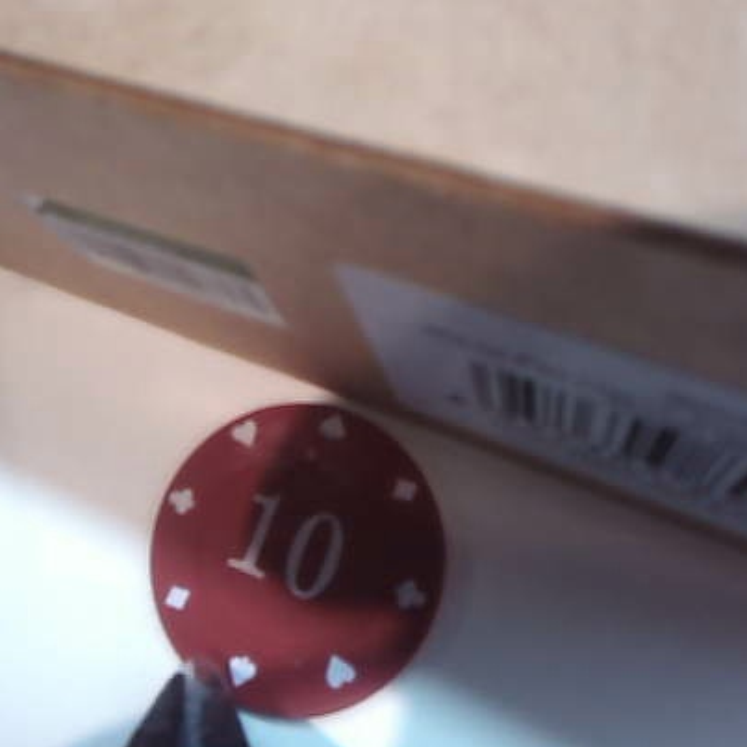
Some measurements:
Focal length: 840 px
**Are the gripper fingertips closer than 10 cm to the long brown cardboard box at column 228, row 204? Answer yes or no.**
Yes.

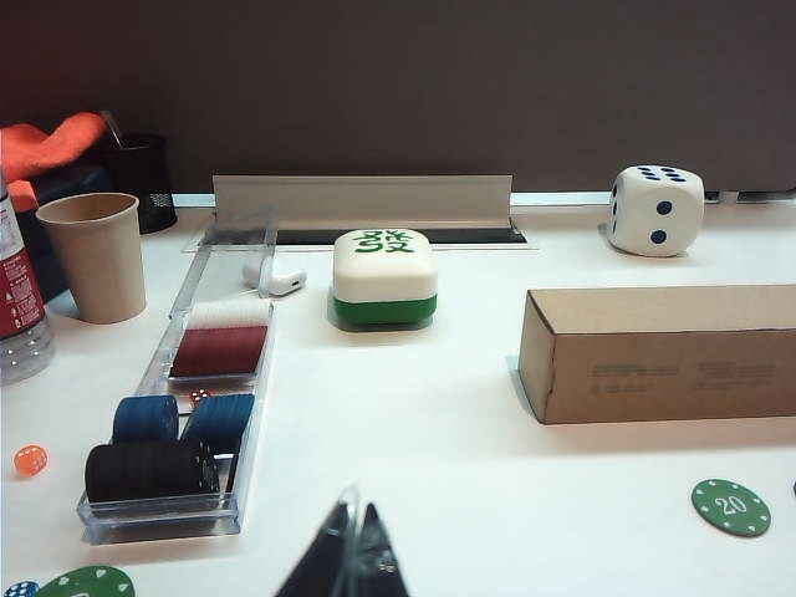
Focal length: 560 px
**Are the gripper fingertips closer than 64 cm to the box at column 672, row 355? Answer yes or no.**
Yes.

